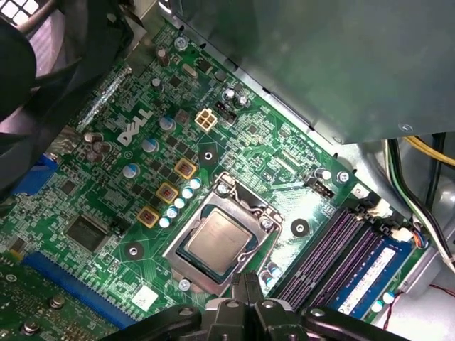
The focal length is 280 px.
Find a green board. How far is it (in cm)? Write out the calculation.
Location: (269, 155)
Edge pixels: (100, 294), (260, 98)
Apparent size = √((260 − 100)² + (294 − 98)²) = 253 px
True size ≈ 15.9 cm
Distance from the camera = focal length × true size / apparent size = 280 × 15.9 / 253 = 17.6 cm
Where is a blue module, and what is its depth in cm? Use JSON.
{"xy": [354, 298], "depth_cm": 16.6}
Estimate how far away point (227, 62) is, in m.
0.18
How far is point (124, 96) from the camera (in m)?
0.17
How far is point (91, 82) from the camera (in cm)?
11.9
